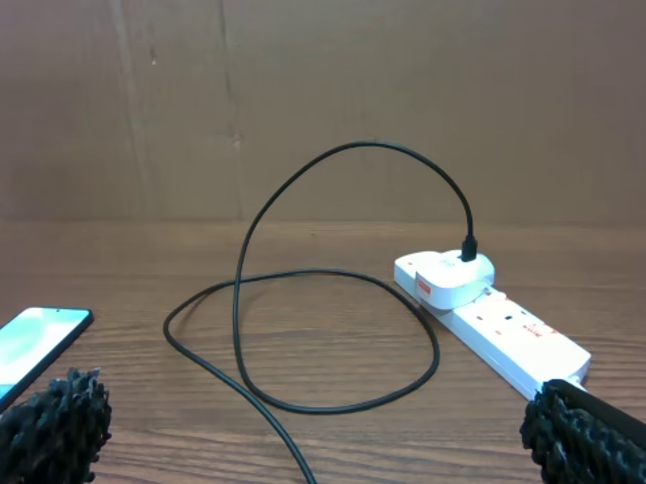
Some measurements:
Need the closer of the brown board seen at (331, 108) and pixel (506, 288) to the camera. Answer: pixel (506, 288)
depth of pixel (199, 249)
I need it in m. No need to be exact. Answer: 0.57
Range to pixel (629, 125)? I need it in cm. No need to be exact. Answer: 55
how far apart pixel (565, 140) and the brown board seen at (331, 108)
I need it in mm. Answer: 308
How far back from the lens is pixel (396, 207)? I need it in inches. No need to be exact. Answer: 25
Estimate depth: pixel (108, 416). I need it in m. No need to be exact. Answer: 0.10
